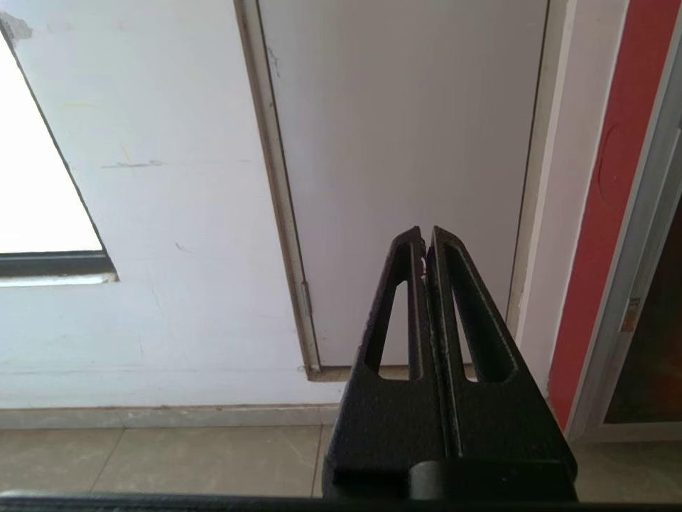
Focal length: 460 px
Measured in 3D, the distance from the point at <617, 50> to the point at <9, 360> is 1.7 metres.
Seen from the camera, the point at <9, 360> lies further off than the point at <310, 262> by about 0.3 metres.
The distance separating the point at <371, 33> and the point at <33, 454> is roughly 1.6 metres.
